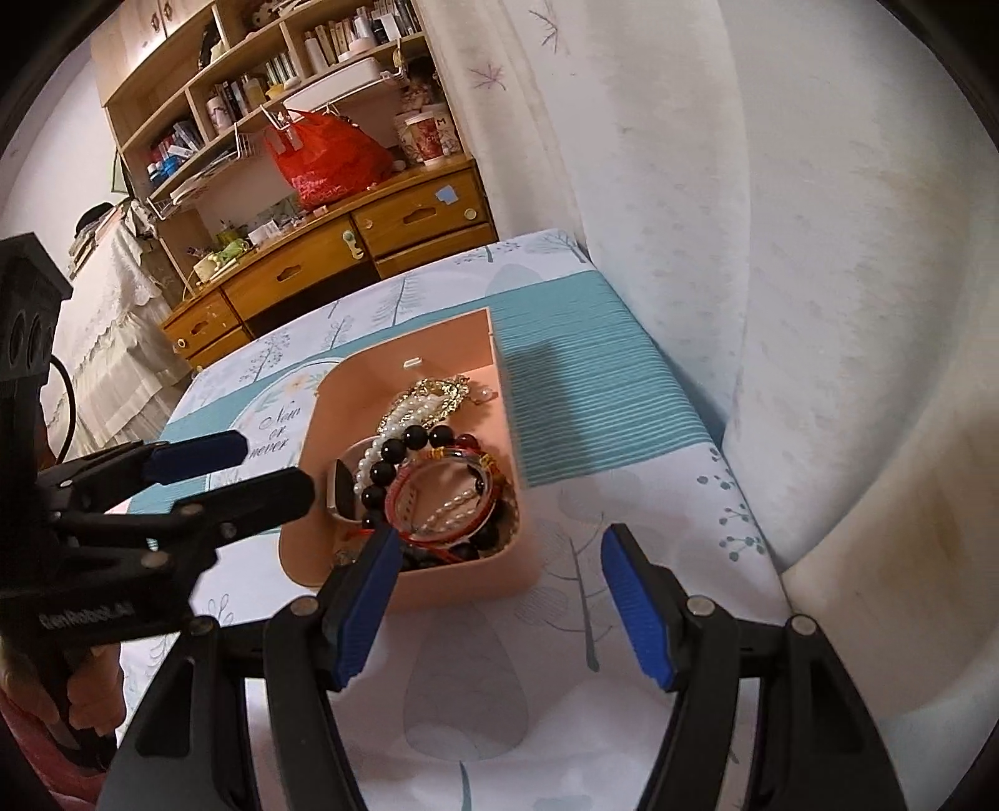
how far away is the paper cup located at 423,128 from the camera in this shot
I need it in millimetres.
829 mm.
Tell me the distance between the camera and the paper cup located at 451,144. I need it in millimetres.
946 mm.
